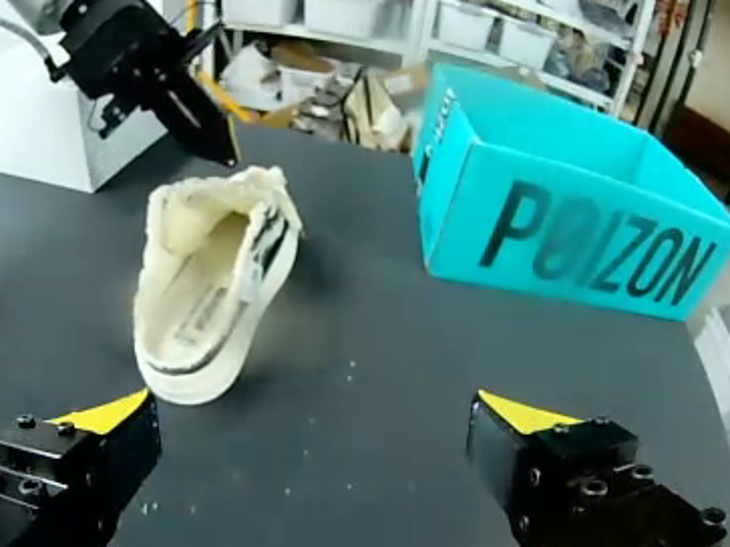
**I'd like the distance from the camera to the point at column 531, row 51. Answer in a sentence.**
In this image, the depth of the point at column 531, row 51 is roughly 185.2 cm.

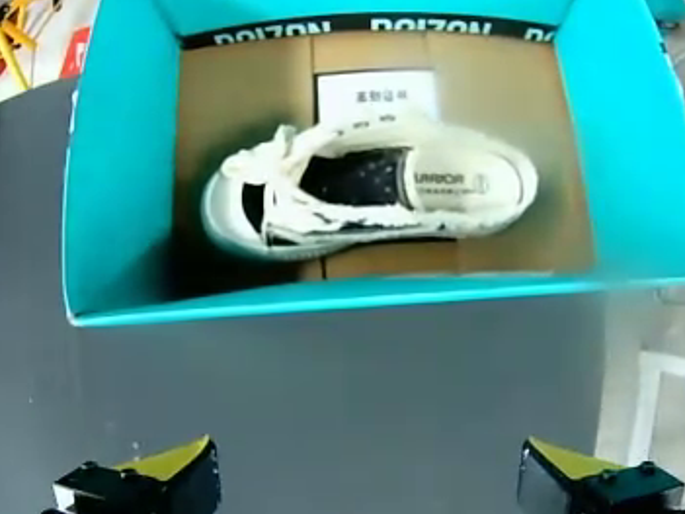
**I'd like the distance from the camera to the point at column 613, row 167. Answer in a sentence.**
In this image, the depth of the point at column 613, row 167 is roughly 28.8 cm.

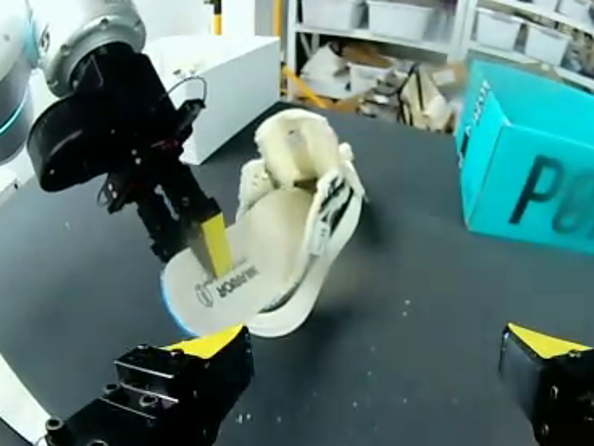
**I'd like the distance from the camera to the point at column 393, row 126. Answer in a sentence.**
In this image, the depth of the point at column 393, row 126 is roughly 61.0 cm.

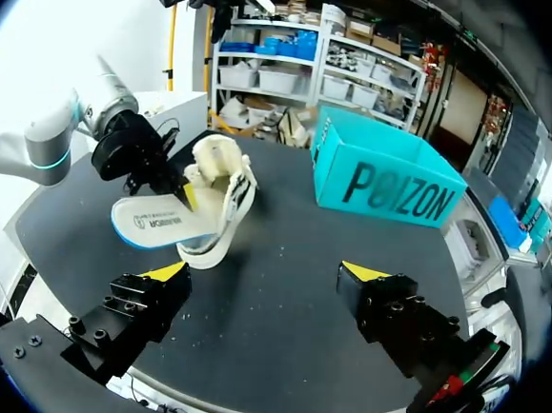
**I'd like the distance from the camera to the point at column 110, row 137. Answer in a sentence.**
In this image, the depth of the point at column 110, row 137 is roughly 17.6 cm.

